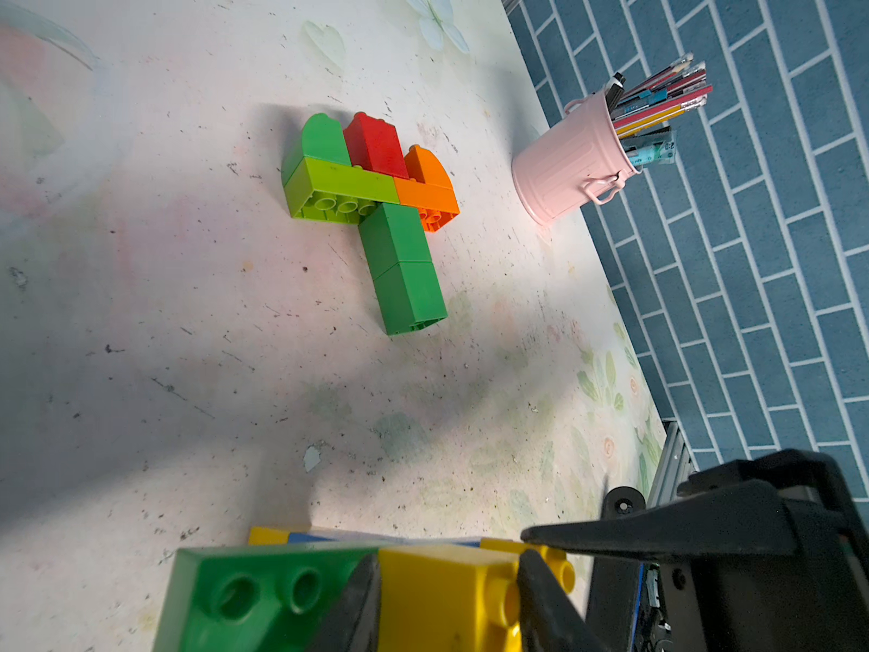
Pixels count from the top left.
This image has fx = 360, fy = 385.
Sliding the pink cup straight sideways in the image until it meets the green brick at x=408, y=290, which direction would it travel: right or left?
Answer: left
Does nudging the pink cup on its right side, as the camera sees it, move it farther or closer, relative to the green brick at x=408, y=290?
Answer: closer
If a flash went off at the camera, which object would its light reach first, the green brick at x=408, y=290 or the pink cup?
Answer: the green brick
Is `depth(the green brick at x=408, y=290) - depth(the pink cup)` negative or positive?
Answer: negative
